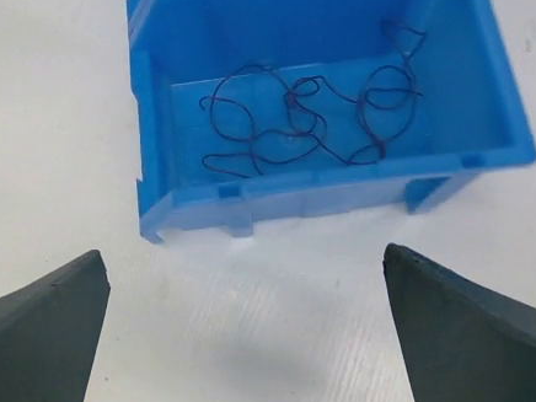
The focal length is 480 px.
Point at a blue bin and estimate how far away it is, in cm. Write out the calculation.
Location: (301, 17)
Edge pixels: (133, 88), (499, 34)
Size in pixels = √((499 - 133)² + (88 - 34)²) = 370 px
Actual size ≈ 24.2 cm
Distance from the camera = focal length · actual size / size in pixels = 480 · 24.2 / 370 = 31.4 cm
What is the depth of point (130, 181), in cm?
38.7
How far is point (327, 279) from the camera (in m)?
0.357
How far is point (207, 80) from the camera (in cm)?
40.2
